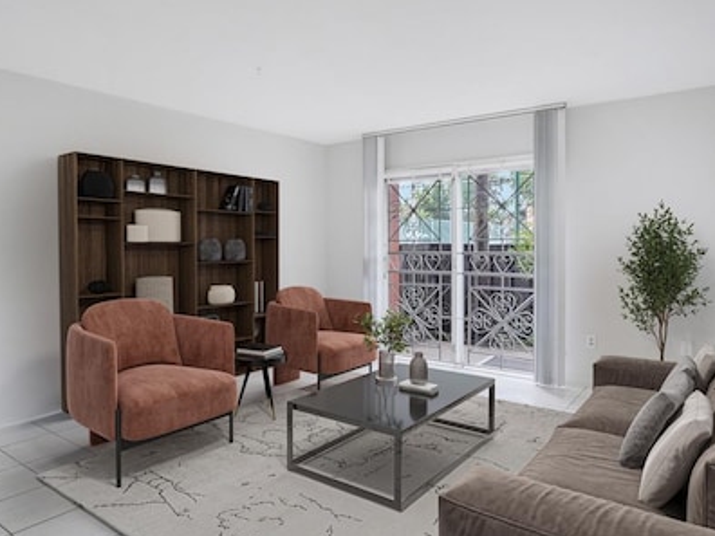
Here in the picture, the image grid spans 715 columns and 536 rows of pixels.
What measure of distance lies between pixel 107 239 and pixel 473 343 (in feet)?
12.6

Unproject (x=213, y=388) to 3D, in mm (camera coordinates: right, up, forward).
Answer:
(-885, -739, 3191)

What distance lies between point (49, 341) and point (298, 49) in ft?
9.10

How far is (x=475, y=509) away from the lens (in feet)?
4.78

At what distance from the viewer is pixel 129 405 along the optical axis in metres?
2.75

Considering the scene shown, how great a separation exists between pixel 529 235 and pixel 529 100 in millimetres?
1320

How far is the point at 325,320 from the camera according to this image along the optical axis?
17.5ft

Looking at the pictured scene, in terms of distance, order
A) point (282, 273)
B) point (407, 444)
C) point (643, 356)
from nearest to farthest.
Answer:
point (407, 444) < point (643, 356) < point (282, 273)

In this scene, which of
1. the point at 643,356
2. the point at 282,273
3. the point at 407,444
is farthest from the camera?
the point at 282,273

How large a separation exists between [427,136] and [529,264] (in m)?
1.74

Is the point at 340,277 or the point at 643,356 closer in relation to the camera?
the point at 643,356

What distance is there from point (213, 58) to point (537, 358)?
3.82 meters

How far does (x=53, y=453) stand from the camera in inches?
123

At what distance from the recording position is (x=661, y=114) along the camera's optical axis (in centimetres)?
485

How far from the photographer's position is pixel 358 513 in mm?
2618

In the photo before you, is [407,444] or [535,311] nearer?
[407,444]

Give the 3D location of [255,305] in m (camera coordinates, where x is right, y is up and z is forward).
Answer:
(-1.03, -0.38, 5.24)

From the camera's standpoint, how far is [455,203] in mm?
5875

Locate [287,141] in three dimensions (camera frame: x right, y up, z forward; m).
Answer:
(-0.82, 1.46, 6.11)

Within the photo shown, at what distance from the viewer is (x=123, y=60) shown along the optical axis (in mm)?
3401

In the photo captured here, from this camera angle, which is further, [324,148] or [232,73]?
[324,148]

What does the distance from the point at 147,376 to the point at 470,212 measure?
3.84m

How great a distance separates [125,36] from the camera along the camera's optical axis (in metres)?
3.02
